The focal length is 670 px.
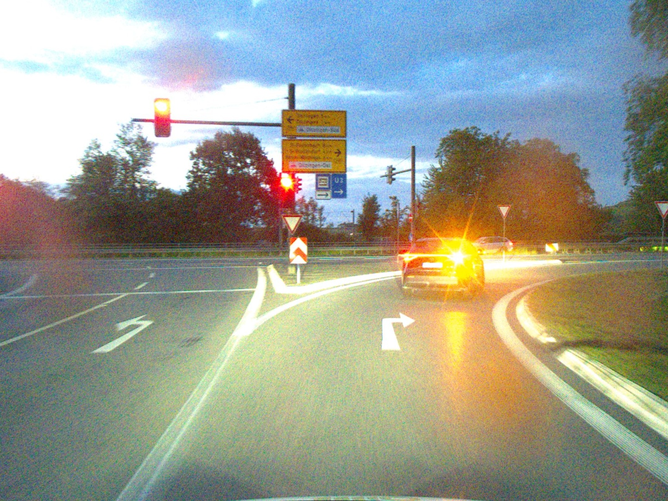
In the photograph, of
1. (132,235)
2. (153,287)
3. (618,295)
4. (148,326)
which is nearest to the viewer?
(148,326)

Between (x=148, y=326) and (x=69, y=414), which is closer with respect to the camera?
(x=69, y=414)

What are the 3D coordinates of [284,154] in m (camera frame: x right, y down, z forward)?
(-1.87, -3.51, 25.72)

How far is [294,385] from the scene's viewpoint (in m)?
7.30

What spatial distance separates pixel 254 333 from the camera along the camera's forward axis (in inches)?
444

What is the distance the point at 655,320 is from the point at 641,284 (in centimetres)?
1024

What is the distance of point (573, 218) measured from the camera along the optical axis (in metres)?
72.4

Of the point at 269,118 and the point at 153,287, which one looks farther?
the point at 269,118

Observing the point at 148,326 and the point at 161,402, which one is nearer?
the point at 161,402

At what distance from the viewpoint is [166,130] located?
2510cm

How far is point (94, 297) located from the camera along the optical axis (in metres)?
19.3

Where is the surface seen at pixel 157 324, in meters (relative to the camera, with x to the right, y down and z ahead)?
(-3.39, 1.35, 12.95)

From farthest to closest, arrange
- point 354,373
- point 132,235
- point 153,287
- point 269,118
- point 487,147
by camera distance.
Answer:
point 487,147
point 132,235
point 269,118
point 153,287
point 354,373

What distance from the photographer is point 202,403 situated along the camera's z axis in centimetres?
653

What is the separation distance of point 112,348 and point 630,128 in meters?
13.3

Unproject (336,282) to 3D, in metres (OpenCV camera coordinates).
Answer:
(0.08, 1.00, 22.00)

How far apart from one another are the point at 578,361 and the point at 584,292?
10.9 metres

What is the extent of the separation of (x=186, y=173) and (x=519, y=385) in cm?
5992

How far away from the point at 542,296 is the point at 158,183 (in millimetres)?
52410

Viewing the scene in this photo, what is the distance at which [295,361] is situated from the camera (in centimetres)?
874

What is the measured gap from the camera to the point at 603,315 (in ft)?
46.7

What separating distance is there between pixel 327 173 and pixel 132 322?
1579cm

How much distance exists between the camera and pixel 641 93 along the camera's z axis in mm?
16722
